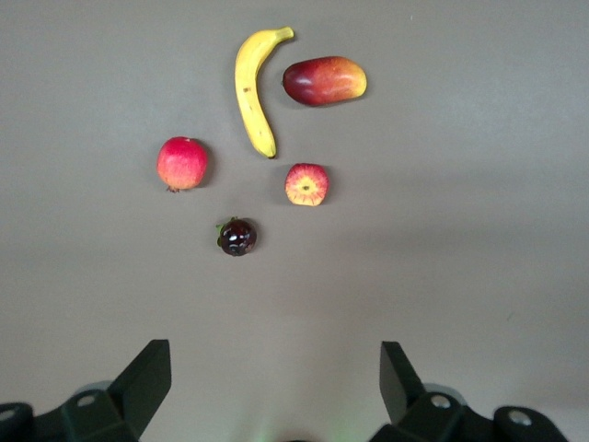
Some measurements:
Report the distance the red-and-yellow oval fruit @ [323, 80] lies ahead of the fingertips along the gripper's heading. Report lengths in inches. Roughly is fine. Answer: 14 in
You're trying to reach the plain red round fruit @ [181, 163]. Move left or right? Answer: left
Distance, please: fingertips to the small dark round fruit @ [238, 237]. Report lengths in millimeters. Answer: 414 mm
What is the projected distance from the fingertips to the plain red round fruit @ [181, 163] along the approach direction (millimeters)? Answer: 375 mm
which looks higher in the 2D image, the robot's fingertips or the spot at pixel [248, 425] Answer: the robot's fingertips
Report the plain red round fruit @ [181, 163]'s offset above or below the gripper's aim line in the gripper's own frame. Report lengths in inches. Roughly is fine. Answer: up by 5 in
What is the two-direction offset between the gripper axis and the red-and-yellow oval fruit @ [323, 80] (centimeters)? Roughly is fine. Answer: right by 5 cm / up by 24 cm
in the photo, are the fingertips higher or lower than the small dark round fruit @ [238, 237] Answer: lower
